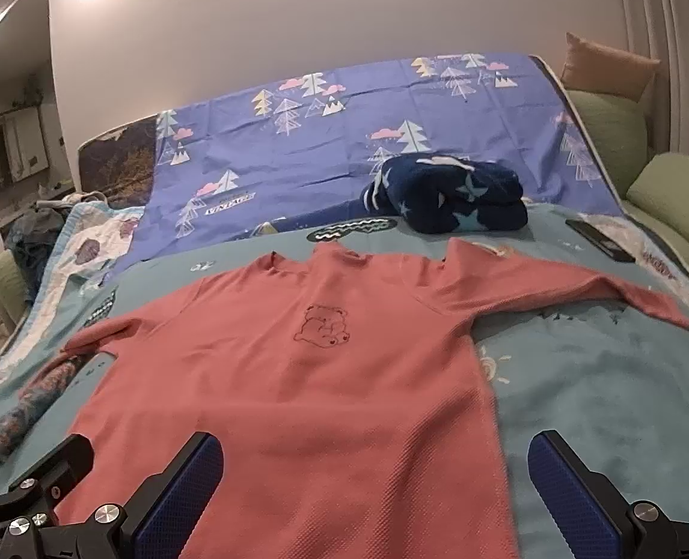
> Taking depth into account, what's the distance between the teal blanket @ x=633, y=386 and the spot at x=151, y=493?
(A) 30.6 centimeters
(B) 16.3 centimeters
A
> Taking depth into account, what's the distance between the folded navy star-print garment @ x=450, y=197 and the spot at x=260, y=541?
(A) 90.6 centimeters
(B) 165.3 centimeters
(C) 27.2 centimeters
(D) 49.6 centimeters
D
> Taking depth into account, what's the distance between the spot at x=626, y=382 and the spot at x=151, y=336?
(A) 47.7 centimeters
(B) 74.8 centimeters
A
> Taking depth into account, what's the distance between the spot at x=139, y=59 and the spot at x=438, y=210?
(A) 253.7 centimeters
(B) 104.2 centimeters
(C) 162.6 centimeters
C
